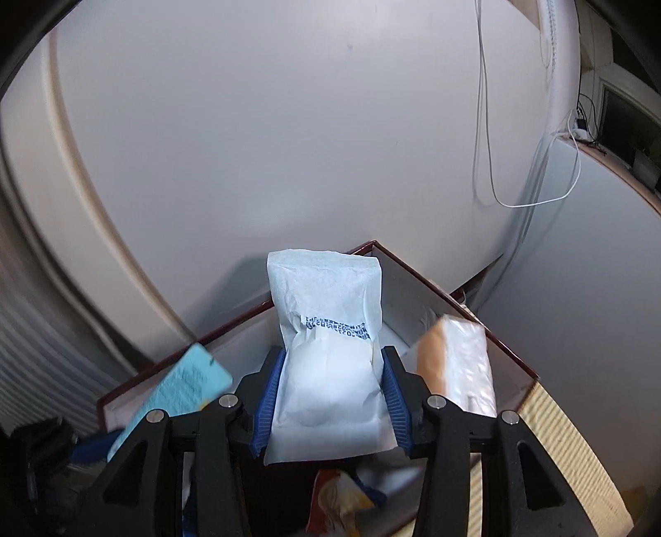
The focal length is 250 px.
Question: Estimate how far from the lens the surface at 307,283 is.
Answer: About 12.8 cm.

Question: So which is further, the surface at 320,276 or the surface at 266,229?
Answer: The surface at 266,229.

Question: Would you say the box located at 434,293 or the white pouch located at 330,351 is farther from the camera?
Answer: The box.

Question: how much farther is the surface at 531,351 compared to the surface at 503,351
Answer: About 36.8 cm.

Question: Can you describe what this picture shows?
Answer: A black gripper with blue pads holds a white packet with blue print above an open box of assorted items, next to pale walls.

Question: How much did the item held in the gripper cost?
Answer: Can't tell from the photo.

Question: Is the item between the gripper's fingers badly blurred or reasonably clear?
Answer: Reasonably clear.

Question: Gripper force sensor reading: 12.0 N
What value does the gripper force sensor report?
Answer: The gripper force sensor reports 12.0 N.

